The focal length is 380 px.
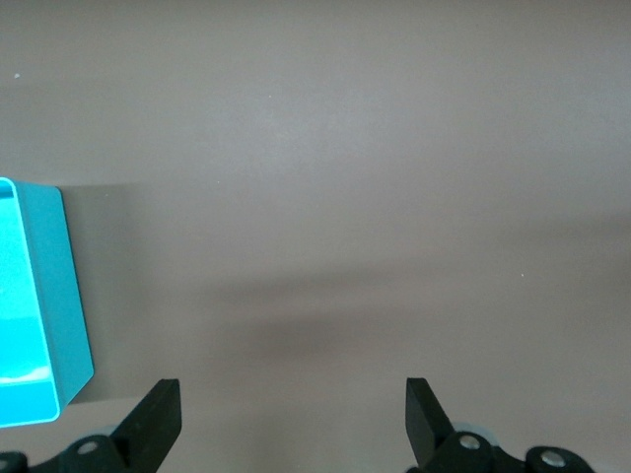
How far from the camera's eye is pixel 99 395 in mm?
613

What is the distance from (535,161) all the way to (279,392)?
54.5 centimetres

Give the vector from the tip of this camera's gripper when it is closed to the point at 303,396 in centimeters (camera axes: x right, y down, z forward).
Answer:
(-1.5, 19.4, 46.2)

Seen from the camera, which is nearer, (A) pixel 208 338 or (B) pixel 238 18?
(B) pixel 238 18

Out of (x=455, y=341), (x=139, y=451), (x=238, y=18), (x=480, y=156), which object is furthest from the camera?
(x=455, y=341)

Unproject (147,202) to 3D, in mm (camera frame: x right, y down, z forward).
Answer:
(-257, -57, 571)

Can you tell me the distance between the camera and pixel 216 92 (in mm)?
550

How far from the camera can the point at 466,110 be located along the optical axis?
0.567 m

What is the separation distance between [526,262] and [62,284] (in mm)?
698

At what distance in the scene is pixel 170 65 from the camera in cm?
54.3

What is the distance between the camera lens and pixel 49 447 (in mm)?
624

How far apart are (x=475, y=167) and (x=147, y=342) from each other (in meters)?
0.580

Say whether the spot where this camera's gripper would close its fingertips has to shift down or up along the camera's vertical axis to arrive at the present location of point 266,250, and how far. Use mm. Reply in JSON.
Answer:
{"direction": "up", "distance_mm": 47}

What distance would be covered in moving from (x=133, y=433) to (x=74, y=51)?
60.6 cm

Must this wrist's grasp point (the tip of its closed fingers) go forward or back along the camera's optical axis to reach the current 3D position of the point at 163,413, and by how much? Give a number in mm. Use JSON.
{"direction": "back", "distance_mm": 31}

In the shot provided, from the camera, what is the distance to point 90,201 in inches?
22.33

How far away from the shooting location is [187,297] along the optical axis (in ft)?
1.951

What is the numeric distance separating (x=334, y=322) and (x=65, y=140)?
486 millimetres

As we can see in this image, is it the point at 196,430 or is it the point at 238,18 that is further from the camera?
the point at 196,430

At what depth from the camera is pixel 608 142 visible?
0.581 metres

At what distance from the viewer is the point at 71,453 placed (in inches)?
3.98

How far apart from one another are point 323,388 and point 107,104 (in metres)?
0.545

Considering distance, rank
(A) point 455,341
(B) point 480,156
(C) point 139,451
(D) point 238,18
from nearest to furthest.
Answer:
(C) point 139,451
(D) point 238,18
(B) point 480,156
(A) point 455,341

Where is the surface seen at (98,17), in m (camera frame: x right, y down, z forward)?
(-0.308, -0.313, 0.530)

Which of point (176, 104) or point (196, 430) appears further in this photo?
point (196, 430)

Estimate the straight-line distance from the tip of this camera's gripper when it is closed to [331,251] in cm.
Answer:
43.1

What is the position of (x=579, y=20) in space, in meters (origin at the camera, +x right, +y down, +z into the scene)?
(0.380, -0.322, 0.553)
